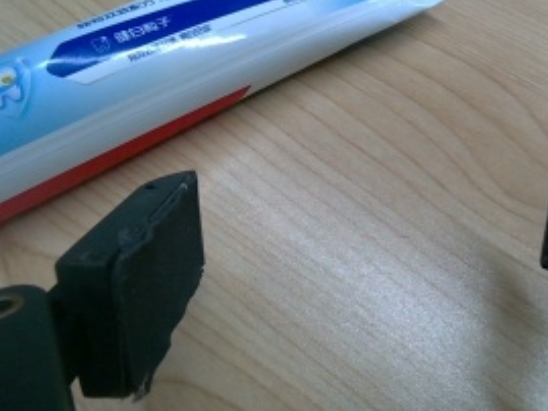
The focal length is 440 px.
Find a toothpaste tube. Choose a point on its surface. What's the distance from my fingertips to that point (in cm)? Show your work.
Where the fingertips would meet: pixel (368, 194), depth ≈ 11.2 cm
Toothpaste tube: pixel (23, 123), depth ≈ 10.6 cm
Forward = object depth - fingertip depth = 10.6 - 11.2 = -0.6 cm
Right of the fingertips ≈ -8.4 cm
Down from the fingertips ≈ -1.8 cm
Total distance = √(forward² + right² + down²) = √((-0.6)² + (-8.4)² + (-1.8)²) = 8.6 cm
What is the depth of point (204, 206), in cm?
12.6
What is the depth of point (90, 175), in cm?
12.3
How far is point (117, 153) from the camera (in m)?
0.123
